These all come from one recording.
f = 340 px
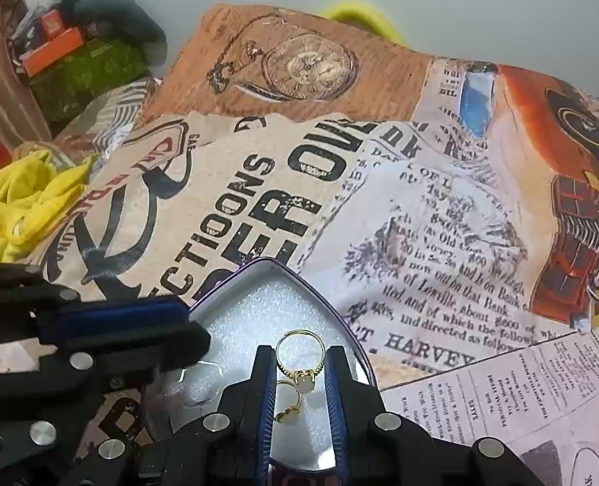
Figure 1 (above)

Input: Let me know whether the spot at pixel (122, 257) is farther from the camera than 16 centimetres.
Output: yes
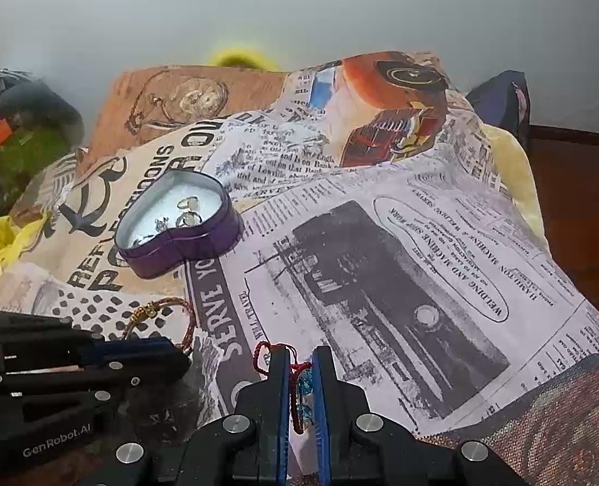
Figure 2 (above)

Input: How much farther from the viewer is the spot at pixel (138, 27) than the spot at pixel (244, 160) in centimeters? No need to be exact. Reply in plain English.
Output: The spot at pixel (138, 27) sits deeper in the scene than the spot at pixel (244, 160), by 80 centimetres.
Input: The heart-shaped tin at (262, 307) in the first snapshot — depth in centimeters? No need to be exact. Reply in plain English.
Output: The image puts the heart-shaped tin at (262, 307) in the first snapshot at a depth of 16 centimetres.
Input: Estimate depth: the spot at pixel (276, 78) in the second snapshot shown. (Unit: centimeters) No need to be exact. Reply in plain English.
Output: The spot at pixel (276, 78) in the second snapshot shown is at a depth of 73 centimetres.
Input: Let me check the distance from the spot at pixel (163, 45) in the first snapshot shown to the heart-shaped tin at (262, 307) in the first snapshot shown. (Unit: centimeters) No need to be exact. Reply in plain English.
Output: Between the spot at pixel (163, 45) in the first snapshot shown and the heart-shaped tin at (262, 307) in the first snapshot shown, the distance is 168 centimetres.
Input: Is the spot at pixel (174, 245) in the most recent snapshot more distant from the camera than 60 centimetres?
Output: no
